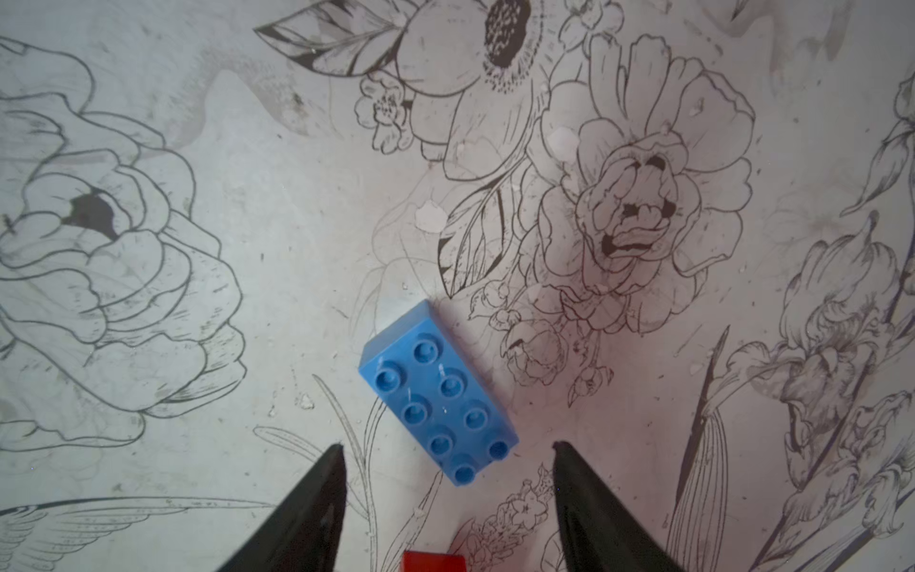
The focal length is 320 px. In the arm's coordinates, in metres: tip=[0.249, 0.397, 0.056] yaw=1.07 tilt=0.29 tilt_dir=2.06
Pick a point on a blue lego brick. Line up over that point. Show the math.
Blue lego brick: pixel (414, 368)
Where the gripper would land: (439, 408)
Gap right in the picture: about -0.009 m
Gap up in the picture: about 0.016 m
Picture right, in the arm's axes = (cos(yaw), sin(yaw)) = (cos(1.07), sin(1.07)) = (0.480, 0.877)
Picture up, in the arm's axes = (-sin(yaw), cos(yaw)) = (-0.877, 0.480)
Move = gap right * picture right + gap up * picture up = -0.009 * (0.480, 0.877) + 0.016 * (-0.877, 0.480) = (-0.018, 0.000) m
New position = tip + move = (0.249, 0.397) + (-0.018, 0.000) = (0.231, 0.397) m
Distance to move = sqrt((-0.018)^2 + 0.000^2) = 0.018 m
Lined up to begin with (within 0.02 m)? 0.018 < 0.02, so yes
